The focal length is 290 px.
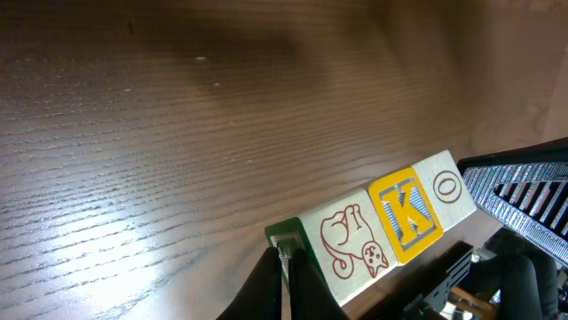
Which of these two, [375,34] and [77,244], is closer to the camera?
[77,244]

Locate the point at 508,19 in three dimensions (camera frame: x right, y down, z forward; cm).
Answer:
(31.3, -19.9, 40.1)

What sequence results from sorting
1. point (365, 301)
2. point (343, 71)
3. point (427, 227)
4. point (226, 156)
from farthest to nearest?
point (365, 301) → point (343, 71) → point (226, 156) → point (427, 227)

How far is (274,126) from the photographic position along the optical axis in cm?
21.0

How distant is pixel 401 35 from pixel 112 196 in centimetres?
27.2

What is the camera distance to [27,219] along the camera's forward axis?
5.40 inches

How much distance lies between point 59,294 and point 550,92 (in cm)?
86.2

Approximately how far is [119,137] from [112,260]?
0.07 m

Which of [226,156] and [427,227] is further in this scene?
[226,156]

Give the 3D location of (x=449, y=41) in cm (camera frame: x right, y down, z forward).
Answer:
(18.5, -13.5, 32.3)

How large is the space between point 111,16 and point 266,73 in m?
0.09

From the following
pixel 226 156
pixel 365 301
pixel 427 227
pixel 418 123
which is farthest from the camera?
pixel 365 301

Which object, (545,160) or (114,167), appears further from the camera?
(114,167)

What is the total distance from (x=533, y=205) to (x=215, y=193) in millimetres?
169

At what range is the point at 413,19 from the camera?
0.902 ft

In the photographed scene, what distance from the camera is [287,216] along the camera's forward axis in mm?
240

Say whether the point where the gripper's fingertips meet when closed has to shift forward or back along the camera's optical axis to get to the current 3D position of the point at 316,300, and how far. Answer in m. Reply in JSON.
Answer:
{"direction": "back", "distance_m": 0.034}

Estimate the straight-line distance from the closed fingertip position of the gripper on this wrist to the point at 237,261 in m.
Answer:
0.14

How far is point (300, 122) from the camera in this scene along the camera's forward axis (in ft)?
0.73

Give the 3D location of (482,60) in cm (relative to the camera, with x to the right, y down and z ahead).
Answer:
(26.6, -13.6, 38.6)

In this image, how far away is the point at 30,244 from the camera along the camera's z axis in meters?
0.14

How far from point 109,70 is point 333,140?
17.1cm

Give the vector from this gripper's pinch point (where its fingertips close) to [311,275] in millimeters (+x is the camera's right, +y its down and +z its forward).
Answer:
(8, -5, -23)

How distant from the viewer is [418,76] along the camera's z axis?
0.30 metres

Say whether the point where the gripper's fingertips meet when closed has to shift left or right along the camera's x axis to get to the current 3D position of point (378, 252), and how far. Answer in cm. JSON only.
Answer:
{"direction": "right", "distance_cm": 3.1}

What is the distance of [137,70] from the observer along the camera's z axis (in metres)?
0.15

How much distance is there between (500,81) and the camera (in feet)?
1.44
